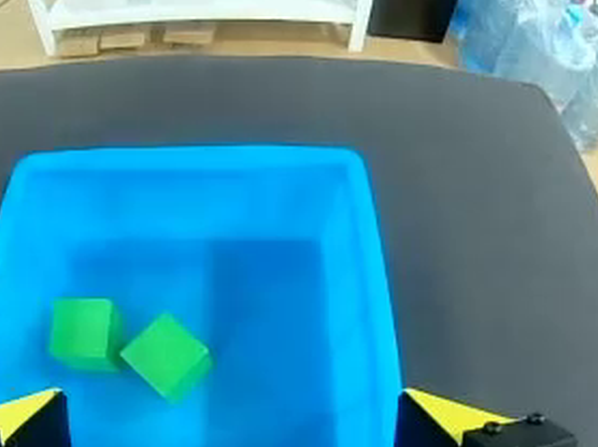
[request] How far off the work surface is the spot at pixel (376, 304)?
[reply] around 2.9 inches
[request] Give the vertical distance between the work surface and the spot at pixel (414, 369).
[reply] around 0.0 inches
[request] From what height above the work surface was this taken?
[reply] around 9.2 inches
